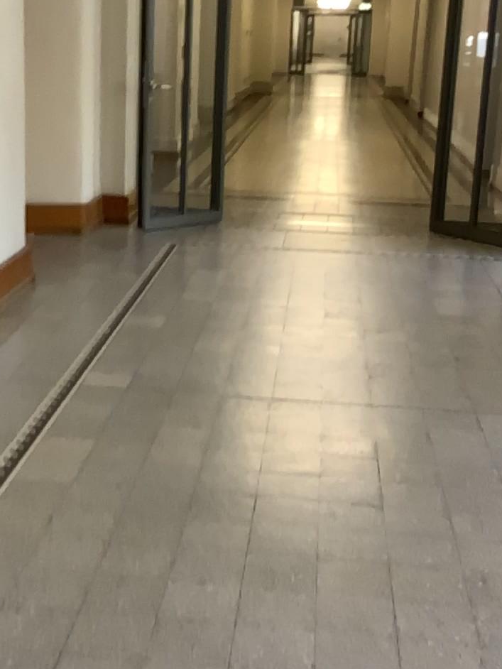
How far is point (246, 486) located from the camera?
373 cm

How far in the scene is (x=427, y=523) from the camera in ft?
11.6

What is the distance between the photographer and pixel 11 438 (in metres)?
4.03

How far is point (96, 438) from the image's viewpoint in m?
4.08

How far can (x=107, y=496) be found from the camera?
3.59m

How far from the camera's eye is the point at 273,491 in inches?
146

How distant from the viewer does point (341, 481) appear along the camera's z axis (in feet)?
12.5
